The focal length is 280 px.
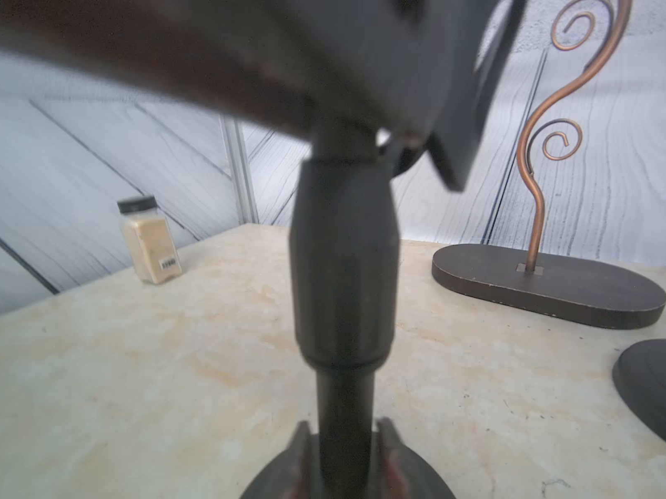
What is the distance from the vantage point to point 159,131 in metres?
0.507

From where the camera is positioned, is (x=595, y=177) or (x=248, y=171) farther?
(x=248, y=171)

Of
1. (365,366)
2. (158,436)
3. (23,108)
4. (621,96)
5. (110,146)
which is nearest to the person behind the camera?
(365,366)

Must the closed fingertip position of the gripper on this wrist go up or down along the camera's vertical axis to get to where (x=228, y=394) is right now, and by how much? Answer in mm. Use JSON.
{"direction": "down", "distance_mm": 45}

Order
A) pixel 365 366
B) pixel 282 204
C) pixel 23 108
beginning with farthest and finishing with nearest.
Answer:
pixel 282 204 → pixel 23 108 → pixel 365 366

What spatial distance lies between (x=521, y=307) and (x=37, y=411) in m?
0.415

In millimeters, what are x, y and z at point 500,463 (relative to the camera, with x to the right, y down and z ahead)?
(93, 111, 145)

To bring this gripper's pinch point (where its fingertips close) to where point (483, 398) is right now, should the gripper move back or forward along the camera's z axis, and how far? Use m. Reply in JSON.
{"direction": "forward", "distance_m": 0.091}

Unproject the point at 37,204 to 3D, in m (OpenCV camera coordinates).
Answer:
(-0.372, -0.052, 0.377)

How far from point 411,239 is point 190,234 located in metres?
0.426

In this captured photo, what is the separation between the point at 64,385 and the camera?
0.753 ft

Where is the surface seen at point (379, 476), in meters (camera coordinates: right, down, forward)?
(0.012, 0.052, 0.065)

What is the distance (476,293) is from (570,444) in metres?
0.158

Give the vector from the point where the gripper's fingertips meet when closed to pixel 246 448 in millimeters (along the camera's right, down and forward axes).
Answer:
(-57, 57, 74)

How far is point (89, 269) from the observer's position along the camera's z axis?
0.421 meters

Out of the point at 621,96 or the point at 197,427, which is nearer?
the point at 197,427

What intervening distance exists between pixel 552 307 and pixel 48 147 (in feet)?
2.018

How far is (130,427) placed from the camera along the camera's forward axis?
18.8cm

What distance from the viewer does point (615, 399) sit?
0.173m

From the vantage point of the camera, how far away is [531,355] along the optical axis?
21.5 cm

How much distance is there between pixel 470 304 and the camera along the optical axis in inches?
11.37

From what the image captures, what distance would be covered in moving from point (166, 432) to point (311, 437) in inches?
6.17

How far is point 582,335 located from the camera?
0.758 ft

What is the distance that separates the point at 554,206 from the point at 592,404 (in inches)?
12.62

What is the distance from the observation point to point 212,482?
0.495ft

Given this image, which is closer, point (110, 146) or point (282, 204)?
point (110, 146)

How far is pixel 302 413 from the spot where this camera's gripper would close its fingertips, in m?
0.108
